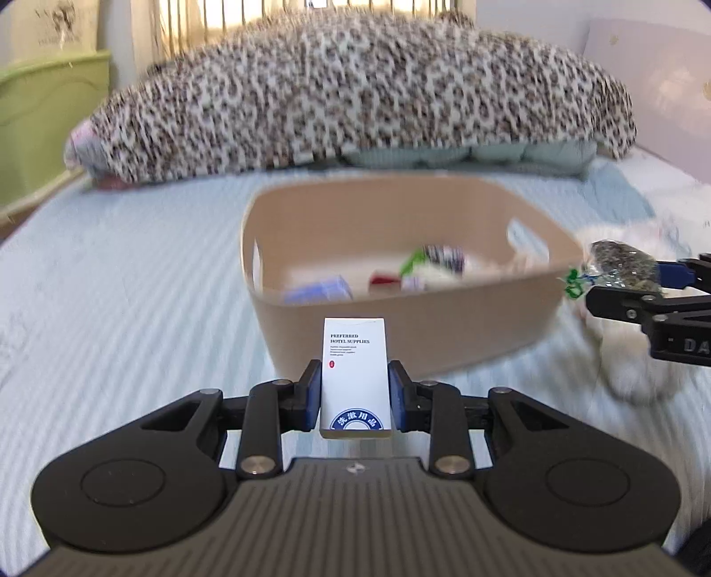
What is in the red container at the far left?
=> That container is green, not red.
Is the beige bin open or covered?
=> The beige bin is open at the top.
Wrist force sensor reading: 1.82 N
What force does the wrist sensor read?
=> 1.82 N
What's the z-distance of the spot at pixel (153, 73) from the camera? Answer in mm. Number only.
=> 1017
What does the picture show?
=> A black gripper holds a small white box in front of a beige bin of items on a bed, with a leopard-print fabric behind it and another gripper at the right.
